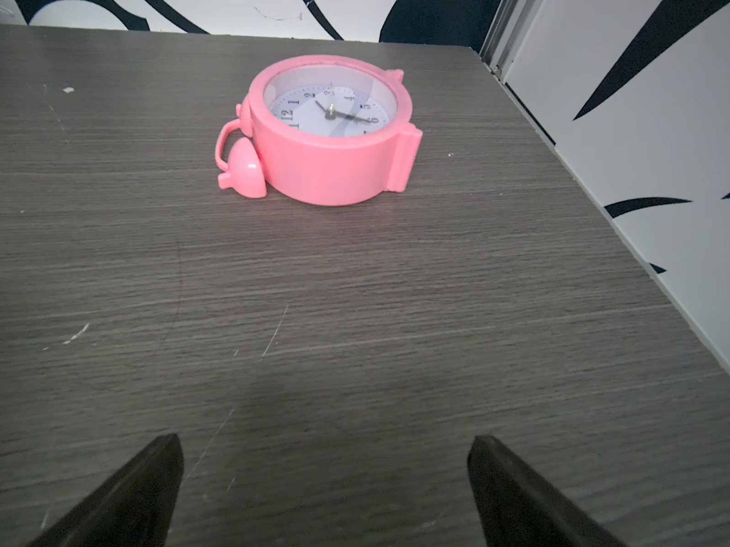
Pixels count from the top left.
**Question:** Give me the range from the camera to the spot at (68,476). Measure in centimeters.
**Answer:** 10.1 cm

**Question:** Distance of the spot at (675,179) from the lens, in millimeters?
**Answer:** 279 mm

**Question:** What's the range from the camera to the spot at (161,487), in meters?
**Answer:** 0.081 m

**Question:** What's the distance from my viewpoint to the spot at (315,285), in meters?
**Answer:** 0.166 m

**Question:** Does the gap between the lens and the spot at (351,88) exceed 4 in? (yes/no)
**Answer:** yes

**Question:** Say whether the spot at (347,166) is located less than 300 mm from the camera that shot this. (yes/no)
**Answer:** yes

